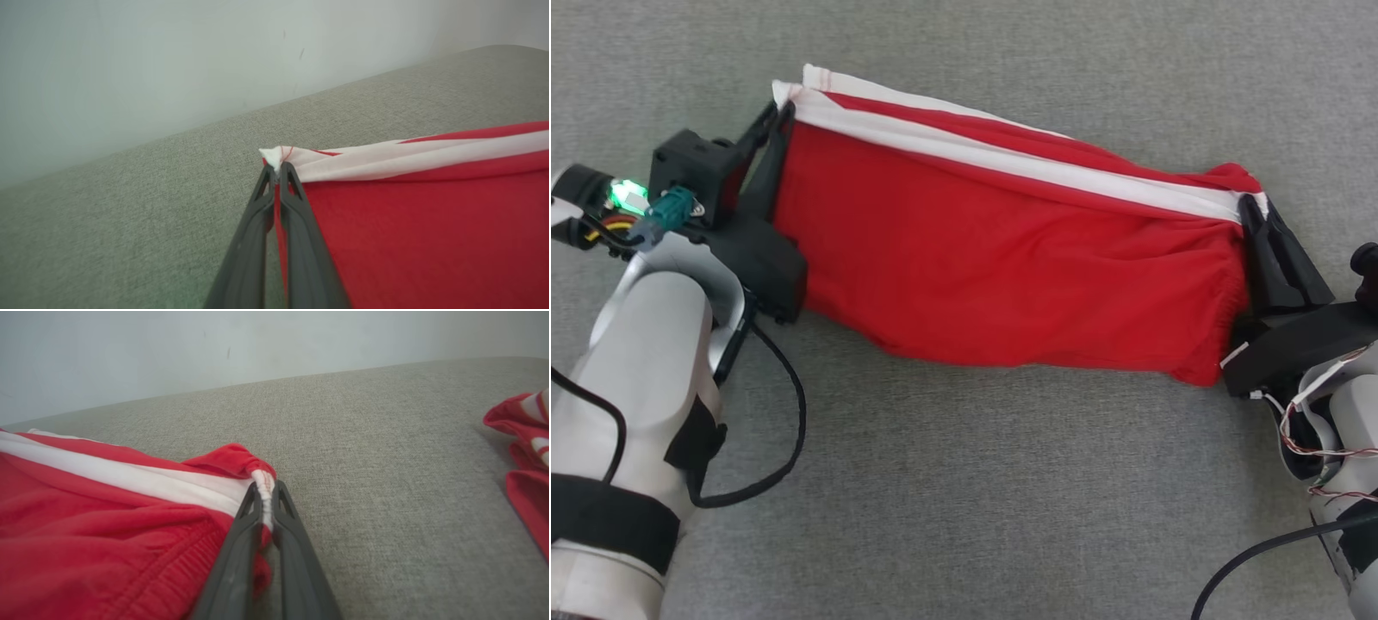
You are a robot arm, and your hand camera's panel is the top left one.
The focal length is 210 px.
The distance from the camera to the pale wall @ (x=172, y=64) is 11.7 inches.
Checking the surface at (x=432, y=33) against the surface at (x=52, y=123), the farther from the camera turns out to be the surface at (x=432, y=33).
The vector from the pale wall @ (x=172, y=64) to the surface at (x=403, y=130) has a length of 11.9 inches.
Along the camera's viewing axis, the surface at (x=277, y=24) is 12.7 inches out.
